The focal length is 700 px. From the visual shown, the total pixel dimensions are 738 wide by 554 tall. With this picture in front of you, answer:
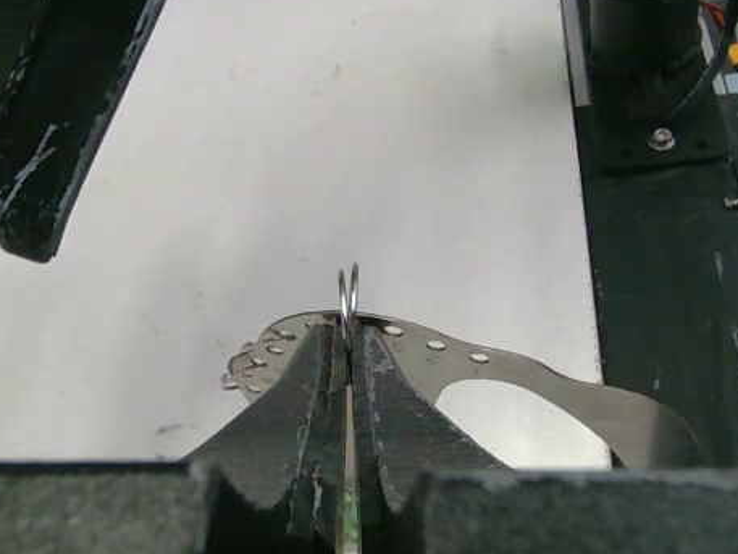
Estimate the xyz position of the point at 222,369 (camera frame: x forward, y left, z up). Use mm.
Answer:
(405, 85, -53)

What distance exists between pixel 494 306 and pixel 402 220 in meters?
0.086

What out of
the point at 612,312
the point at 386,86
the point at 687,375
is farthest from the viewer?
the point at 386,86

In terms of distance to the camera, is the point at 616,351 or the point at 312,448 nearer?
the point at 312,448

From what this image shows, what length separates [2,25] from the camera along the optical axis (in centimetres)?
16.5

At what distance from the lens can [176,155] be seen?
52.7 centimetres

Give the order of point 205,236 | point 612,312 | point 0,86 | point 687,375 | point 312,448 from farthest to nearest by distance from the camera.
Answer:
point 205,236 > point 612,312 > point 687,375 > point 0,86 > point 312,448

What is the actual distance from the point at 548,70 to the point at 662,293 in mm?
187

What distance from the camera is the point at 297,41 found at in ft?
1.859

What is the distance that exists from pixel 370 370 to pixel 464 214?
0.317 m

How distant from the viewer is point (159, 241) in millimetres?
480

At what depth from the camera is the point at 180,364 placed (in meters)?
0.415

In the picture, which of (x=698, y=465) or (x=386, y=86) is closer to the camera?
(x=698, y=465)

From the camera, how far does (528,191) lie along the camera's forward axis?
41.7 centimetres

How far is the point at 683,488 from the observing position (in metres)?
0.033

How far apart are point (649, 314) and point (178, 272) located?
287mm

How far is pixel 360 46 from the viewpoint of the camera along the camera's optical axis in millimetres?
540

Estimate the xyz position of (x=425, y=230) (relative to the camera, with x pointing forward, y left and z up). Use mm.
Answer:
(421, -34, 28)

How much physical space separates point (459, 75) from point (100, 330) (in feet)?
0.975

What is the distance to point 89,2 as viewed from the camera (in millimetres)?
168

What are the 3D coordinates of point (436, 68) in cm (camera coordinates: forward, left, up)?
(50.1, -4.9, 15.0)

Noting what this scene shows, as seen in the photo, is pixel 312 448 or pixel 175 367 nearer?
pixel 312 448

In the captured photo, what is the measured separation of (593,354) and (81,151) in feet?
0.856
